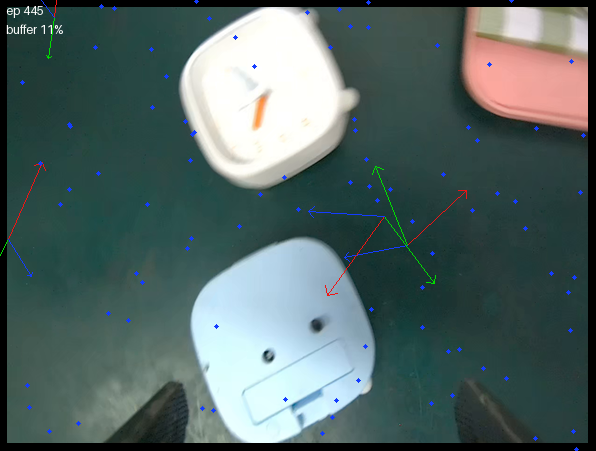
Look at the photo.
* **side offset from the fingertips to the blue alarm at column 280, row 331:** Left: 19 millimetres.
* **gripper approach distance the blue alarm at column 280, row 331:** 68 millimetres.
